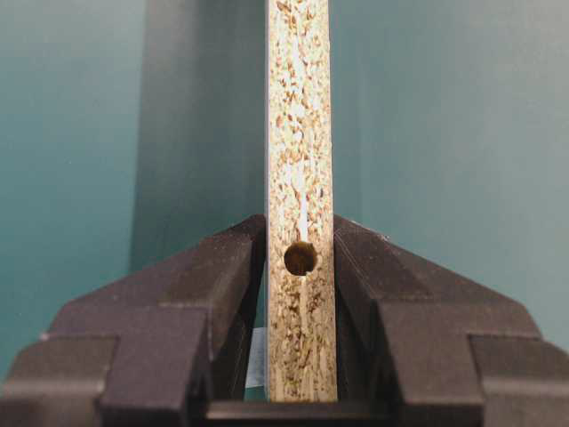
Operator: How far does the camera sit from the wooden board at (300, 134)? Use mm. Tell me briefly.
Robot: About 134 millimetres.
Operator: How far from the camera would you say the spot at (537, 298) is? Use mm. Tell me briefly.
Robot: Somewhere near 183 millimetres.
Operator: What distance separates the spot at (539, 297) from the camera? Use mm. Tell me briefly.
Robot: Roughly 183 millimetres from the viewpoint.
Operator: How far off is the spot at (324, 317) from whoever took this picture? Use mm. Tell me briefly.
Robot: Roughly 138 millimetres from the viewpoint.
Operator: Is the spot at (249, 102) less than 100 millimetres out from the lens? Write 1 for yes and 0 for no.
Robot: 0
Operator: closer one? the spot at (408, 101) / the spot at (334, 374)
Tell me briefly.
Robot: The closer one is the spot at (334, 374).
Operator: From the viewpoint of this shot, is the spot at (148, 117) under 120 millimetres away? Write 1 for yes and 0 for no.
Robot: 0
